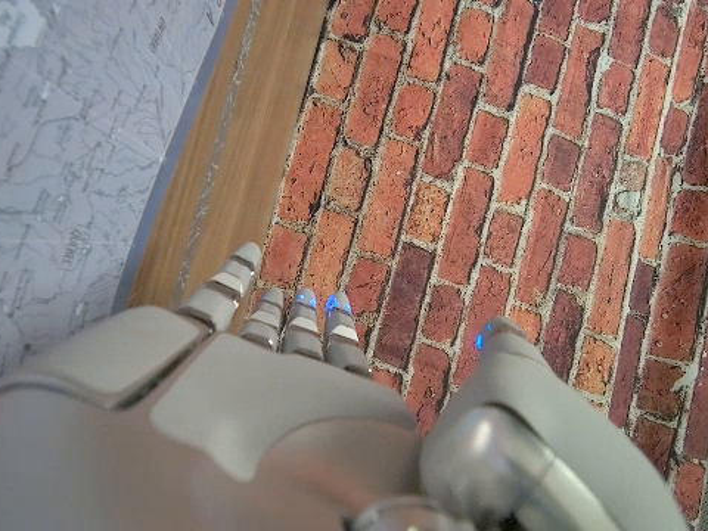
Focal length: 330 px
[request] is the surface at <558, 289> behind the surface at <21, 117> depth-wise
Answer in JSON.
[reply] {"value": true}
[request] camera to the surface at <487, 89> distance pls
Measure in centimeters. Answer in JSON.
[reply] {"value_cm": 57.4}
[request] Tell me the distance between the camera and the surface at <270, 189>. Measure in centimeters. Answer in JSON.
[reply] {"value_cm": 46.1}
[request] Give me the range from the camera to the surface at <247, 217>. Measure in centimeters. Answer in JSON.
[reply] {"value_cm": 38.1}
